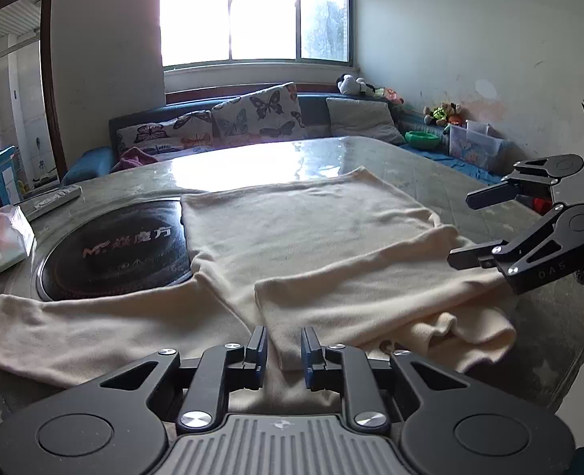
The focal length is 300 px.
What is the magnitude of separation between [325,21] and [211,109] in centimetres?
189.0

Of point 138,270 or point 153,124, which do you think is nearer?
point 138,270

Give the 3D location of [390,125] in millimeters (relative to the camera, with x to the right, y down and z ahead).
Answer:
(787, -905, 2201)

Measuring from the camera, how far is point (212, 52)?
90.56 inches

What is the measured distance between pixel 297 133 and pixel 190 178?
1.630 meters

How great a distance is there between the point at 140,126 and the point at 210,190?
1.514 m

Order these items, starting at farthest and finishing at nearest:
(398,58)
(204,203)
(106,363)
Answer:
(398,58) > (204,203) > (106,363)

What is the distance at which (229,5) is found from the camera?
2.112m

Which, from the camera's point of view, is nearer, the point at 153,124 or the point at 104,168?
the point at 104,168

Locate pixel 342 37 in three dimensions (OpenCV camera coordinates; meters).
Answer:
(0.564, -2.201, 2.715)

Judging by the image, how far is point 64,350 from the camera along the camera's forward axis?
15.5 centimetres

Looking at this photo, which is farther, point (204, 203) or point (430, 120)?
point (430, 120)

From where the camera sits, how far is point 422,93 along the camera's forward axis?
224.3 cm

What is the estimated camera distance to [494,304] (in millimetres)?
186

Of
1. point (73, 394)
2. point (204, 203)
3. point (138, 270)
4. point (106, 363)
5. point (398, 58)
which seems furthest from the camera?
point (398, 58)

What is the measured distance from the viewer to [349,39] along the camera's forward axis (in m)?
2.716

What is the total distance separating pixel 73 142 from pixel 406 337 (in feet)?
7.020

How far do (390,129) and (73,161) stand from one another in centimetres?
231.8

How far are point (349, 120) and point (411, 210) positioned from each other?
2.003 m

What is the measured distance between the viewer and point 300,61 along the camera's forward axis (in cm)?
265.6

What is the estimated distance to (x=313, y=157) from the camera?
56.5cm

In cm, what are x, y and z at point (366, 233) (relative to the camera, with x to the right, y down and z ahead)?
(7.4, -0.4, 29.4)

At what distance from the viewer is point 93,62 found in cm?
136.0
